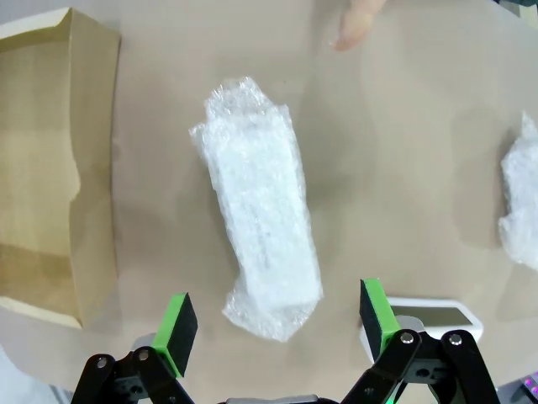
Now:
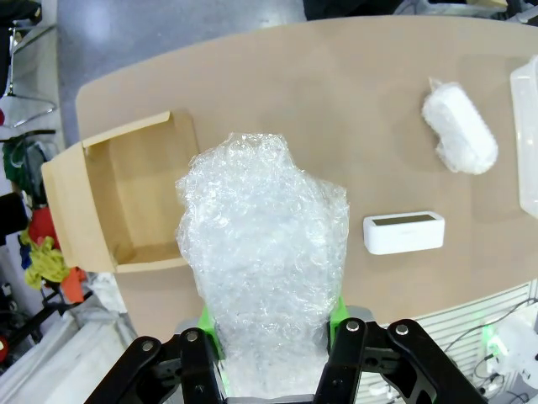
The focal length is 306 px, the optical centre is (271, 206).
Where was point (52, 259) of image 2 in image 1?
out of view
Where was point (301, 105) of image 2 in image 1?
[332, 77]
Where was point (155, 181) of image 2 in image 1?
[35, 144]
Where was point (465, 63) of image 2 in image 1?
out of view
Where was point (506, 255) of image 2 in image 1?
[505, 358]
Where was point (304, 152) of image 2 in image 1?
[311, 165]
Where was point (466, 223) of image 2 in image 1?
[486, 321]
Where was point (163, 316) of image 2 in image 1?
[32, 347]
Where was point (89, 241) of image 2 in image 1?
out of view
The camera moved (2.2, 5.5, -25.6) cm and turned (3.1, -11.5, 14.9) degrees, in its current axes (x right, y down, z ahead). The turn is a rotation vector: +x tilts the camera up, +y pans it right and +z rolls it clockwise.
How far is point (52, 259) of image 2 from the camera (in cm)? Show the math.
Match in image 1: out of view, so can't triangulate
Depth ≈ 132.5 cm
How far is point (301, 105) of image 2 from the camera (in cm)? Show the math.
Match in image 1: (332, 77)
Lens distortion: too large to triangulate
Depth ≈ 49.7 cm
